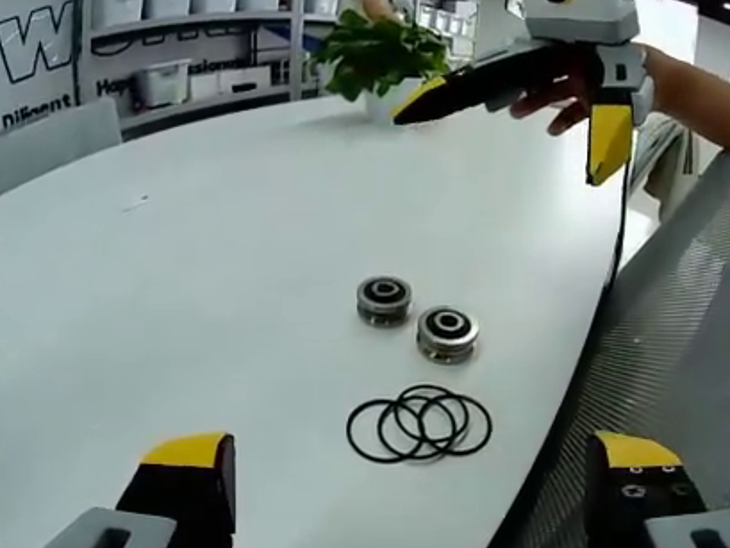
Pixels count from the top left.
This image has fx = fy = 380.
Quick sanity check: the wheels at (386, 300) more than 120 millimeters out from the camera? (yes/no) Yes.
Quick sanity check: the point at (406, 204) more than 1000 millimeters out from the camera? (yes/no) No.
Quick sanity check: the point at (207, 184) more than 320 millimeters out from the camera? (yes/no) Yes.
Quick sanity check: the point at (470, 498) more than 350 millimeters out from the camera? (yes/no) No.
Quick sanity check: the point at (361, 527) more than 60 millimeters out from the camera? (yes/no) Yes.
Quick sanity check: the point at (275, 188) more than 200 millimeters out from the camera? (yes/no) Yes.
